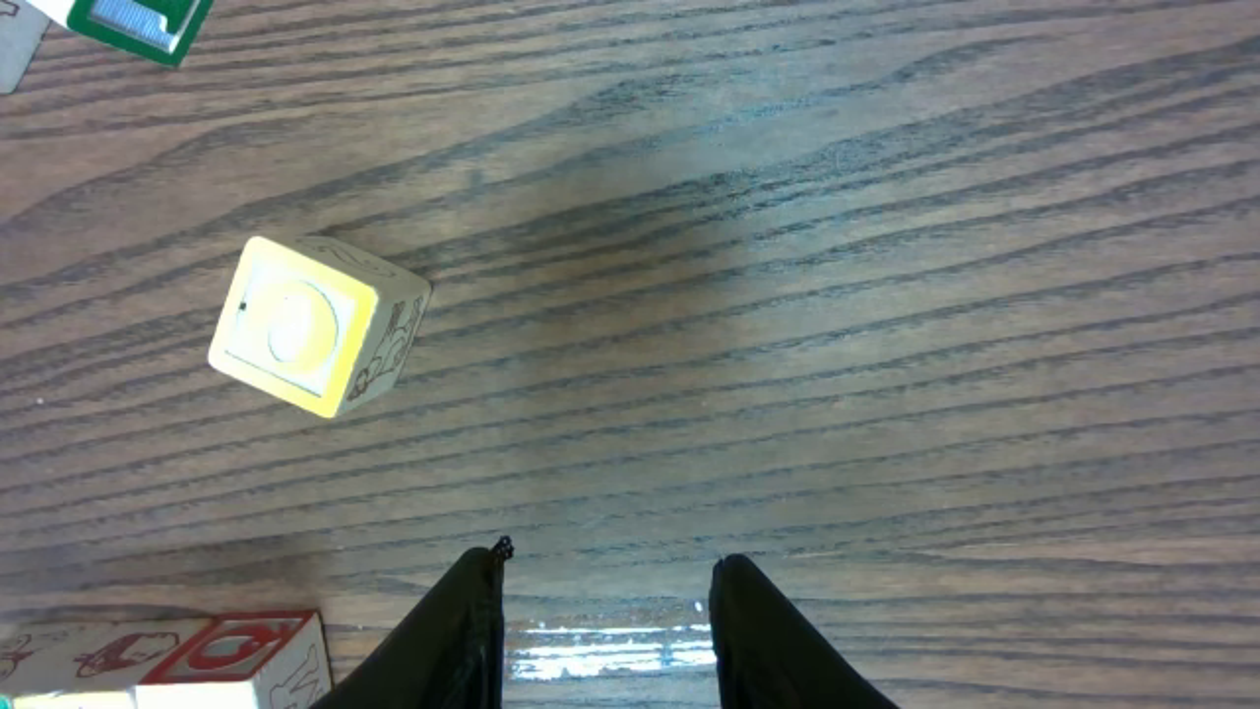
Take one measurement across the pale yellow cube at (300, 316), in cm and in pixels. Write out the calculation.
Physical span ~ 4.0 cm
Opposite edges: (231, 288), (404, 358)
Span in pixels = sqrt((404 - 231)**2 + (358 - 288)**2) = 187 px
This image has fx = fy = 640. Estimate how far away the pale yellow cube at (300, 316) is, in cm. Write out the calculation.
Depth = focal length * physical span / span in pixels = 640 * 4.0 / 187 = 13.7 cm
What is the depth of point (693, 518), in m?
0.163
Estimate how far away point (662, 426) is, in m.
0.159
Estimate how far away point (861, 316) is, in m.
0.151
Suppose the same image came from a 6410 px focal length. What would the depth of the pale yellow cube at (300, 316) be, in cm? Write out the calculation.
Depth = focal length * physical span / span in pixels = 6410 * 4.0 / 187 = 137.1 cm
